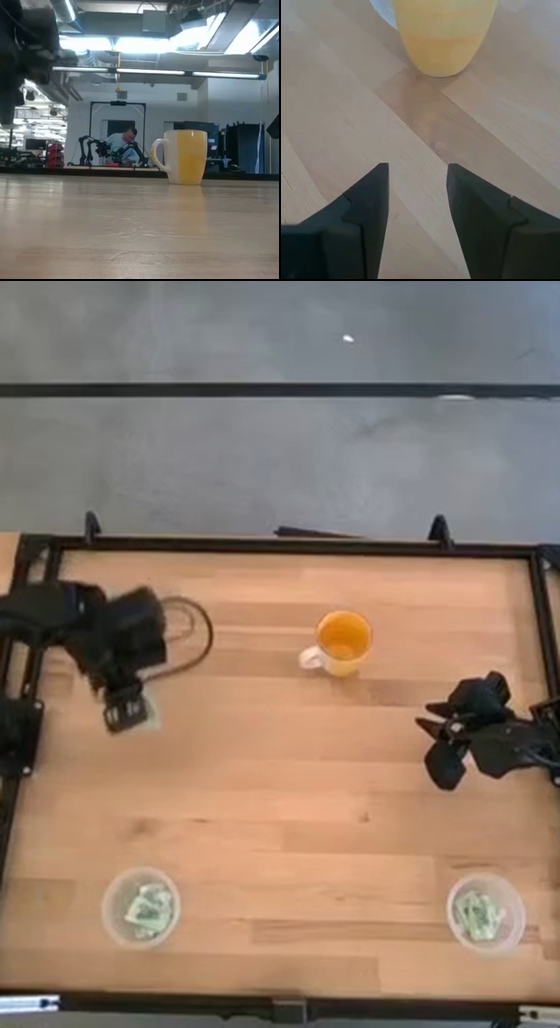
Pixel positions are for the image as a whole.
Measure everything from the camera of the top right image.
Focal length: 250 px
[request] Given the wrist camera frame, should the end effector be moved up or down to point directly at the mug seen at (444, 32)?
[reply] Up
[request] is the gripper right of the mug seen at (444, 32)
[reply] No
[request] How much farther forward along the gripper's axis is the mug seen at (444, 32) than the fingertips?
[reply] 4.4 inches
